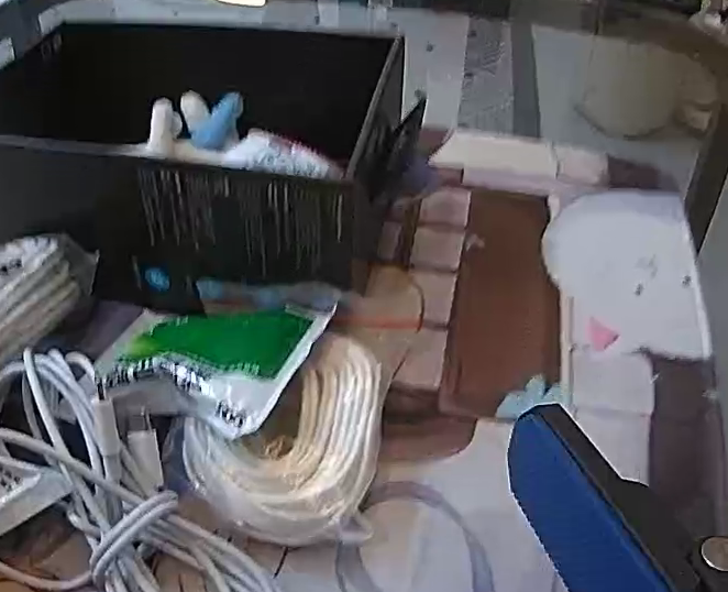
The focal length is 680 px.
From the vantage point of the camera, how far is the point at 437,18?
512 mm

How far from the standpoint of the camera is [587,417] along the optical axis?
0.231 metres

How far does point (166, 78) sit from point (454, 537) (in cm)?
24.7

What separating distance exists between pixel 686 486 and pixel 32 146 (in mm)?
258

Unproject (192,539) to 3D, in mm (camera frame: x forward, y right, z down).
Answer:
(180, -46, 70)

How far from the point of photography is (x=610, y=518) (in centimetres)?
8.4

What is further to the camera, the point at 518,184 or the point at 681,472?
the point at 518,184

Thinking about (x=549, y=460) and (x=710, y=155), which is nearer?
(x=549, y=460)

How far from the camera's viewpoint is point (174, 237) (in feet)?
0.751

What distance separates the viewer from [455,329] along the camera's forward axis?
10.25 inches

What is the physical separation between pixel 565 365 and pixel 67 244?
0.629 feet

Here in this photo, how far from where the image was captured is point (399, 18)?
51.2 cm

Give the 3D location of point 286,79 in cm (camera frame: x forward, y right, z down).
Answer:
(30.1, -3.4, -10.0)

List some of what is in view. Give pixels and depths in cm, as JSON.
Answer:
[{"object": "black box", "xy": [178, 167], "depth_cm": 20.8}, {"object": "green packet", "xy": [217, 349], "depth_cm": 21.2}]

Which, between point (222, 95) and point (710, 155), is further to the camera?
point (710, 155)

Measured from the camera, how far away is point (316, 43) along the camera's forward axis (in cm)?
28.9

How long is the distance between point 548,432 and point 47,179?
0.195 metres

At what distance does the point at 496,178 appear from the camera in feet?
1.093
